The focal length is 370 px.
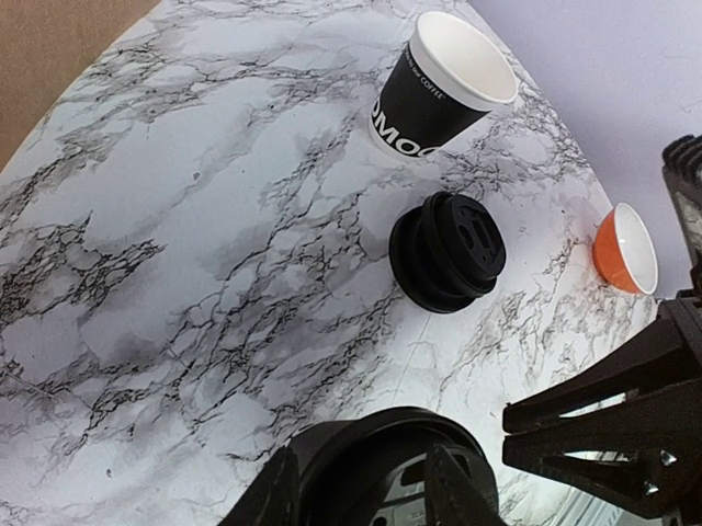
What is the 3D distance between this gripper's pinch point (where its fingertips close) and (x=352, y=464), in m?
0.022

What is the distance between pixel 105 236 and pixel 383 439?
0.203m

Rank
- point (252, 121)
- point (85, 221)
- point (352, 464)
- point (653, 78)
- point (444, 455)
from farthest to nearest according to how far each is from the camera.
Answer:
point (653, 78) → point (252, 121) → point (85, 221) → point (352, 464) → point (444, 455)

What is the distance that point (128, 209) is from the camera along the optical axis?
20.8 centimetres

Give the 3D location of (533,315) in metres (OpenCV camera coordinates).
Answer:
(0.168, 0.043, 0.326)

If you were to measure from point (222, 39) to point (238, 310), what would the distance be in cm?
24.3

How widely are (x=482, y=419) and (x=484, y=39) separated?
30.0 cm

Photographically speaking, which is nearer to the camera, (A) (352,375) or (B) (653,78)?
(A) (352,375)

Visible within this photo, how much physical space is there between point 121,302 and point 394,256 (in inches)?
7.51

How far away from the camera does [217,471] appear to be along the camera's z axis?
0.187m

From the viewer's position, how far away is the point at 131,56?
23.5 cm

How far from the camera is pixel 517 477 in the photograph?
26.8 centimetres

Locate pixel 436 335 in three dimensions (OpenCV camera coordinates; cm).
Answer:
(5.9, 5.0, 27.4)

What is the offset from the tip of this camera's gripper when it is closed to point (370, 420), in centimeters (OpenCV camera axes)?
(0.3, 0.0, 3.1)

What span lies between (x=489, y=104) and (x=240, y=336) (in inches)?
8.67

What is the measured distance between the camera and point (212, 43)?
0.883 feet

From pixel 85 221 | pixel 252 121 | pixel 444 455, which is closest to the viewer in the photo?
pixel 444 455

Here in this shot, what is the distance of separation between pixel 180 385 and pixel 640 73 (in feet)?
2.196

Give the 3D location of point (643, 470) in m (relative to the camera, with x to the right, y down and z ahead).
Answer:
(0.112, 0.078, 0.100)

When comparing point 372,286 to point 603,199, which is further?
point 603,199

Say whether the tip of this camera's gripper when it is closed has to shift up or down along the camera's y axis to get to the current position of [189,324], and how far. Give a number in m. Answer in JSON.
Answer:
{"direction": "up", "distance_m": 0.020}

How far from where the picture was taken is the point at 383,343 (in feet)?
0.836

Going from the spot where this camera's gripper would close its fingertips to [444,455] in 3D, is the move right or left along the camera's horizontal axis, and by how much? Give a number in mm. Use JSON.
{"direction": "right", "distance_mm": 21}

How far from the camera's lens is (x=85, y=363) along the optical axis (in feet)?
0.569

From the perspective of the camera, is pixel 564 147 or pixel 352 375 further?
pixel 564 147

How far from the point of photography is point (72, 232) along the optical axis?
18.8cm

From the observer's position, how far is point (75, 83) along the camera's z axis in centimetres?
20.9
